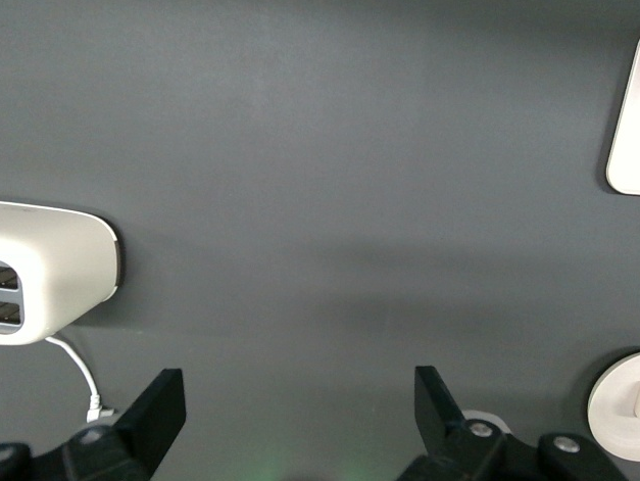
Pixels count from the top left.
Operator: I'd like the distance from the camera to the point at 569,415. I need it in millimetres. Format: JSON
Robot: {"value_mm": 632}
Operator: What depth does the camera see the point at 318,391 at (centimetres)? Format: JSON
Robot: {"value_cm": 63.5}
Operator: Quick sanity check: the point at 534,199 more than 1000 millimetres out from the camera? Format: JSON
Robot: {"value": false}
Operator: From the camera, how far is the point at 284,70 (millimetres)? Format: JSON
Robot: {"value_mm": 525}
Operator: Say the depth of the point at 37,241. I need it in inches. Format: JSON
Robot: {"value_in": 17.4}
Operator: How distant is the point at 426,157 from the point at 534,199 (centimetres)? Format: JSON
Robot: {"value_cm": 16.7}
